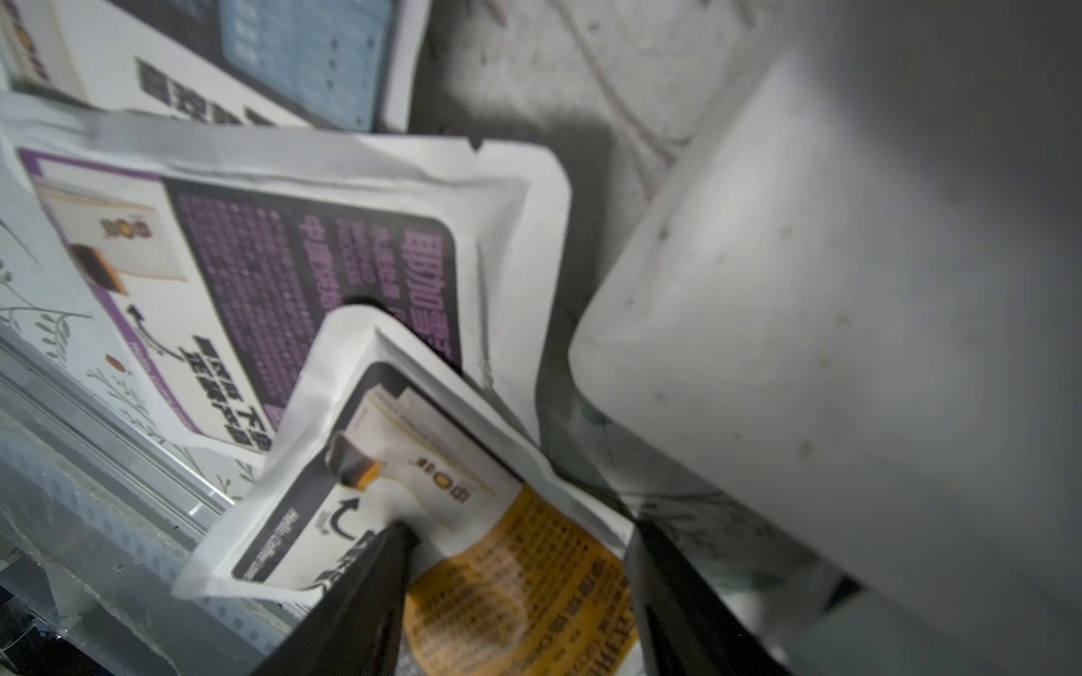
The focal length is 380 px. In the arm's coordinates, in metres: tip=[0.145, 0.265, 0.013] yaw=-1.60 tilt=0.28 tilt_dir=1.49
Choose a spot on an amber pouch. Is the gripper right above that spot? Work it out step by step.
Amber pouch: pixel (557, 585)
Spot straight below the gripper: (526, 547)
Offset right in the image: about 0.009 m
Offset up in the image: about -0.002 m
Image right, in the arm's axes = (cos(yaw), sin(yaw)) = (cos(-1.60), sin(-1.60)) = (-0.029, -1.000)
Image up, in the arm's axes = (-sin(yaw), cos(yaw)) = (1.000, -0.029)
Move = offset right * image right + offset up * image up = 0.009 * (-0.029, -1.000) + (-0.002) * (1.000, -0.029) = (-0.002, -0.009) m
Target = tip + move = (0.145, 0.265) + (-0.002, -0.009) = (0.143, 0.256) m
Length of the move = sqrt((-0.002)^2 + (-0.009)^2) = 0.009 m
Lined up (within 0.02 m)? 0.009 < 0.02, so yes
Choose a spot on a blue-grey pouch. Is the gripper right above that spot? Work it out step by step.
Blue-grey pouch: pixel (304, 53)
Spot straight below the gripper: (526, 547)
Offset right in the image: about -0.033 m
Offset up in the image: about 0.097 m
Image right, in the arm's axes = (cos(yaw), sin(yaw)) = (cos(-1.60), sin(-1.60)) = (-0.029, -1.000)
Image up, in the arm's axes = (-sin(yaw), cos(yaw)) = (1.000, -0.029)
Move = offset right * image right + offset up * image up = -0.033 * (-0.029, -1.000) + 0.097 * (1.000, -0.029) = (0.098, 0.030) m
Target = tip + move = (0.145, 0.265) + (0.098, 0.030) = (0.243, 0.295) m
Length of the move = sqrt(0.098^2 + 0.030^2) = 0.102 m
Lined up (within 0.02 m)? 0.102 >= 0.02, so no
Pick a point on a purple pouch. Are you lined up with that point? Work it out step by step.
Purple pouch: pixel (293, 263)
Spot straight below the gripper: (526, 547)
Offset right in the image: about -0.046 m
Offset up in the image: about 0.066 m
Image right, in the arm's axes = (cos(yaw), sin(yaw)) = (cos(-1.60), sin(-1.60)) = (-0.029, -1.000)
Image up, in the arm's axes = (-sin(yaw), cos(yaw)) = (1.000, -0.029)
Move = offset right * image right + offset up * image up = -0.046 * (-0.029, -1.000) + 0.066 * (1.000, -0.029) = (0.067, 0.044) m
Target = tip + move = (0.145, 0.265) + (0.067, 0.044) = (0.212, 0.309) m
Length of the move = sqrt(0.067^2 + 0.044^2) = 0.080 m
Lined up (within 0.02 m)? 0.080 >= 0.02, so no
